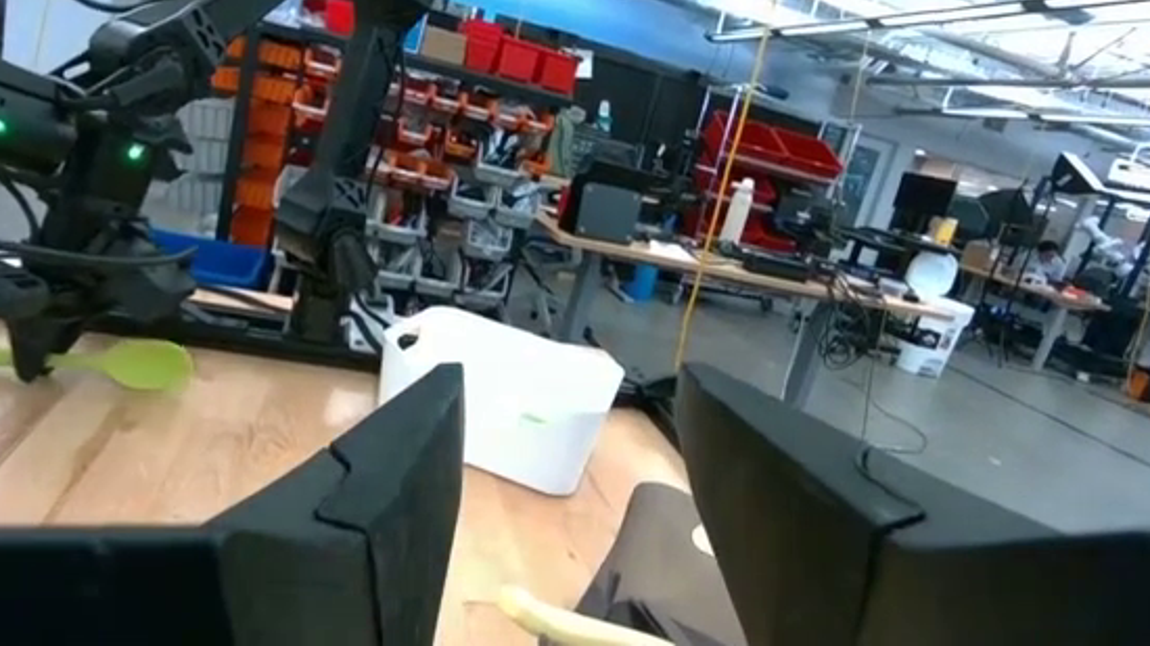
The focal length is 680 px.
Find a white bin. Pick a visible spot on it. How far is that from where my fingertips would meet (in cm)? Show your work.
Where the fingertips would meet: at (570, 388), depth ≈ 10.9 cm
White bin: at (538, 383), depth ≈ 64.5 cm
Forward = object depth - fingertip depth = 64.5 - 10.9 = 53.6 cm
Right of the fingertips ≈ 2.1 cm
Down from the fingertips ≈ 8.6 cm
Distance = √(forward² + right² + down²) = √(53.6² + 2.1² + 8.6²) = 54.3 cm
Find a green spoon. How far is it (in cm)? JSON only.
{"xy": [149, 364], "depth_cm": 57.3}
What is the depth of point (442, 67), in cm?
221.4
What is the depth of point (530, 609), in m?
0.289
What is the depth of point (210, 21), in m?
0.488
